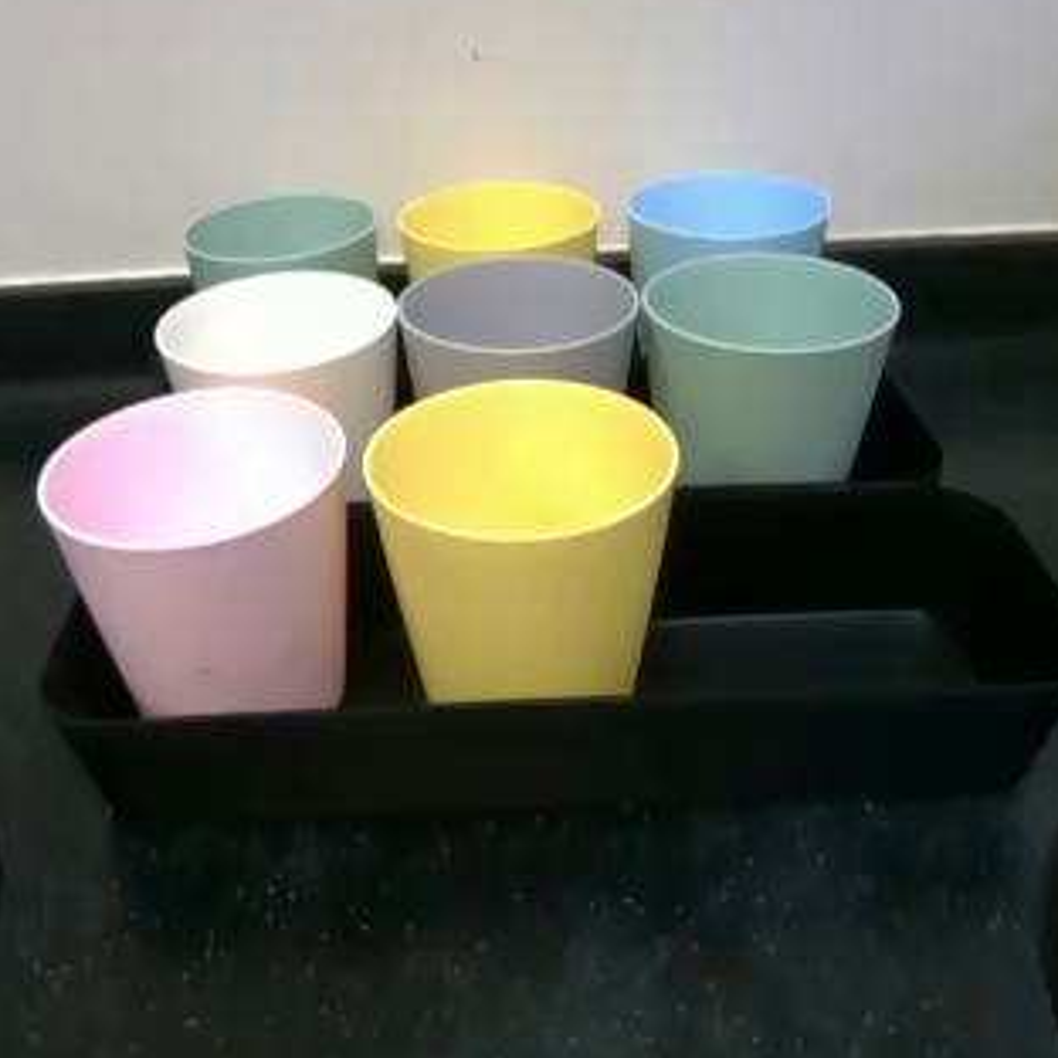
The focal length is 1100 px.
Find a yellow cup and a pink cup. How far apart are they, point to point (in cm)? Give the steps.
Yellow cup: at (523, 469), depth ~ 29.7 cm
Pink cup: at (191, 490), depth ~ 31.3 cm
Difference across the image ~ 9.4 cm
Depth difference = 31.3 - 29.7 = 1.6 cm
Straight-line distance = sqrt(difference across the image**2 + depth difference**2) = sqrt(9.4**2 + 1.6**2) = 9.5 cm
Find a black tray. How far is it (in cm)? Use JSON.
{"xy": [869, 639], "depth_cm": 33.4}
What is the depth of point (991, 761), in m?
0.276
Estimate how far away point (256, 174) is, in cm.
49.3
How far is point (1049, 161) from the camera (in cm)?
47.5
